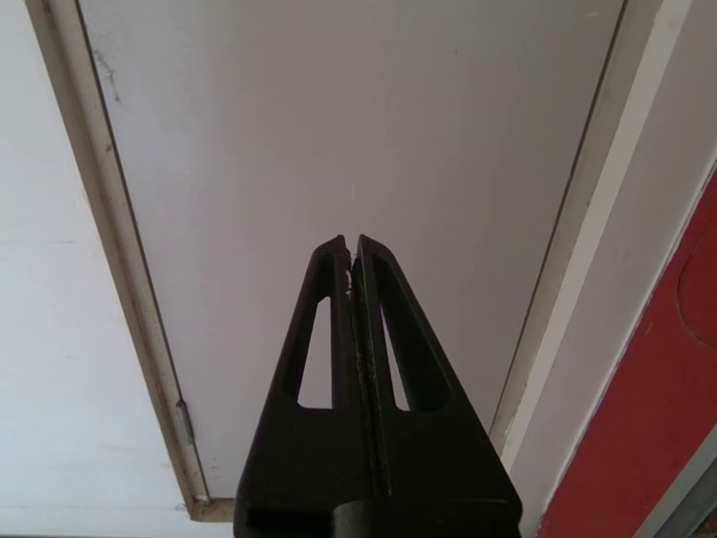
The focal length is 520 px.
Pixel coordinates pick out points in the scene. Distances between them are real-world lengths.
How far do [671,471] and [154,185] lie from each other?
2.183ft

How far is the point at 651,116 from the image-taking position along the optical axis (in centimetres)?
53.2

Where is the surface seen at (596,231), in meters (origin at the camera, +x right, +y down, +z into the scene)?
(0.262, -0.042, 0.620)

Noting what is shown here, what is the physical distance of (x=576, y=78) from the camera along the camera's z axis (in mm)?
540

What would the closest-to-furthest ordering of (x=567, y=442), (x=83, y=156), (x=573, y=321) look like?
(x=83, y=156) < (x=573, y=321) < (x=567, y=442)

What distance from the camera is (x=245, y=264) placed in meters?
0.639

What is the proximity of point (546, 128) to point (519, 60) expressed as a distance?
0.081 meters

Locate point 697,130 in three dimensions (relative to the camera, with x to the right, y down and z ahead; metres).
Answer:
(0.322, -0.133, 0.544)

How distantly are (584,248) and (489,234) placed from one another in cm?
10.9

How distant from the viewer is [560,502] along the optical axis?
0.915 m

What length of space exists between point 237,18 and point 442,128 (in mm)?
228

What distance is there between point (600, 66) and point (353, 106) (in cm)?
23.9

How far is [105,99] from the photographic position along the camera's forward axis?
50.2 centimetres

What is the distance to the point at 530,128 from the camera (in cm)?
56.7

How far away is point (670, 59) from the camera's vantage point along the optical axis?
502mm

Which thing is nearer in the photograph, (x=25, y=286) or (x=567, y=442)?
(x=25, y=286)

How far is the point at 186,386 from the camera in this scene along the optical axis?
76.8cm

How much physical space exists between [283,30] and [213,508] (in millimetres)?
855

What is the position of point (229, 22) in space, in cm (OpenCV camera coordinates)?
(-12.0, -22.7, 47.5)

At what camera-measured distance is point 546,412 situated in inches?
31.54

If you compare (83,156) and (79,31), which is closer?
(79,31)

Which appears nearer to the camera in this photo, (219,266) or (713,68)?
(713,68)

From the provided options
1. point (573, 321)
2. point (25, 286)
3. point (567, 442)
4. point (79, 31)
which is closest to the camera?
point (79, 31)
